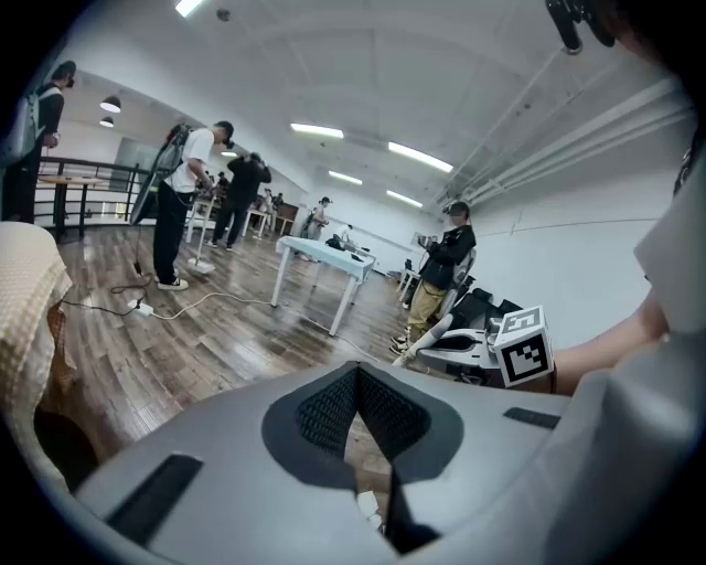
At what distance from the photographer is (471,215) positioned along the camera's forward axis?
379.4cm

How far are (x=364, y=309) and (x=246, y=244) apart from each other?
299.7cm

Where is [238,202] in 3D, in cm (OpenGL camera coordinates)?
(-192.1, 129.5, -227.8)

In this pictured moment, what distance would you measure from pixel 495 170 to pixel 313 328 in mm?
4029

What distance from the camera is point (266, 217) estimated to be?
4.605m

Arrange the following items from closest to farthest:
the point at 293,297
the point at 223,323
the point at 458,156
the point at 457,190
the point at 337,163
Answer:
the point at 223,323
the point at 293,297
the point at 458,156
the point at 457,190
the point at 337,163

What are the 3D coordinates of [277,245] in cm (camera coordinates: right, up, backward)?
(-72.9, 33.1, -146.3)

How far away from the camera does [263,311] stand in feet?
4.897

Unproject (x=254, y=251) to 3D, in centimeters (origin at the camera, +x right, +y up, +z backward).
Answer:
(-210.9, 62.2, -315.0)

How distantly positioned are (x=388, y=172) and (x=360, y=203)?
61.82 inches

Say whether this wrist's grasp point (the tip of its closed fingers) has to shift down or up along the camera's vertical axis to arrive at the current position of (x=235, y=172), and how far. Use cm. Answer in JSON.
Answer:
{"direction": "up", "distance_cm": 181.0}

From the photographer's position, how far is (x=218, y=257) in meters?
2.138

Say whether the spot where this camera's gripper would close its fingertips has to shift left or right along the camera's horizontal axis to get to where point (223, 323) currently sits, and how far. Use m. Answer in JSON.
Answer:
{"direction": "left", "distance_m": 1.050}

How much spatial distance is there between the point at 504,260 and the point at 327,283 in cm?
307.3

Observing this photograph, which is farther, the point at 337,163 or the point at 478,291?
the point at 337,163

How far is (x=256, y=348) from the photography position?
1.057 m

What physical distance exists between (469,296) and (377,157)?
4.230 m

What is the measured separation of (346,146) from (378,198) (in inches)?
87.70

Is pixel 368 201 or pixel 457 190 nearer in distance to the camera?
pixel 457 190

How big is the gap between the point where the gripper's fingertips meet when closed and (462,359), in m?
0.177

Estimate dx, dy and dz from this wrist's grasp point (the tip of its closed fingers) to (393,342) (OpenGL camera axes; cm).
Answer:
(45.8, -70.6, -183.3)

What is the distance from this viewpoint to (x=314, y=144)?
4118 mm

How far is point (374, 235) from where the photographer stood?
6.010m

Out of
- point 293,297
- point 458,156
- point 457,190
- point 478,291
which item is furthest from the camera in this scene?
point 457,190

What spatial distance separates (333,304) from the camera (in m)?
2.350

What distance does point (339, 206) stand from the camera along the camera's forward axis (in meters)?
6.007

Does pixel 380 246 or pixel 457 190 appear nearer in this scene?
pixel 457 190
